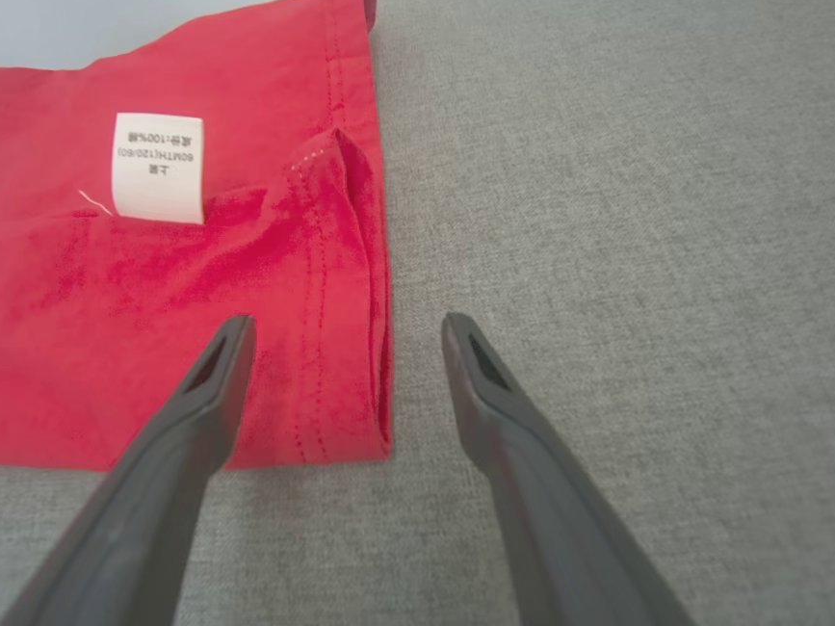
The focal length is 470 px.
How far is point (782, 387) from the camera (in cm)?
9.8
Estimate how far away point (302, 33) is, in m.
0.200
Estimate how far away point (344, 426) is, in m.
0.109
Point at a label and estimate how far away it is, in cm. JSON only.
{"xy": [156, 143], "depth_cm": 13.0}
